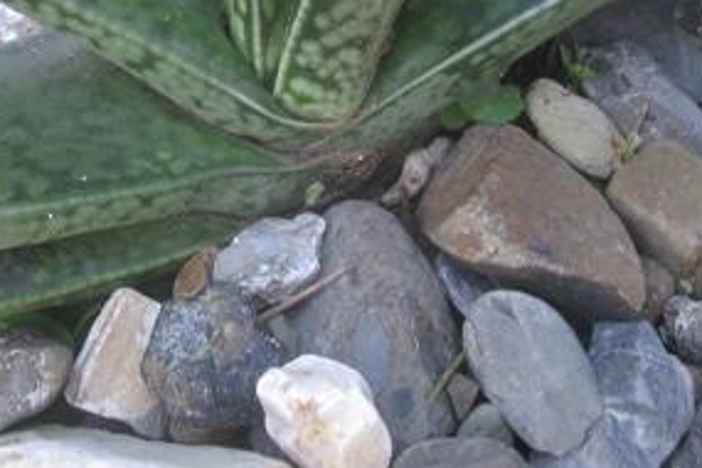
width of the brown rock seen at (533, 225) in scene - 29mm
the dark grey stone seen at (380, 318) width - 35mm
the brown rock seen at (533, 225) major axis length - 53mm
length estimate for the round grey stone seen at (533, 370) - 37mm
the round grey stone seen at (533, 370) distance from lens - 493mm
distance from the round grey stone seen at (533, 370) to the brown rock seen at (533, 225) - 34mm
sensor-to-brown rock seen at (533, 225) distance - 511mm
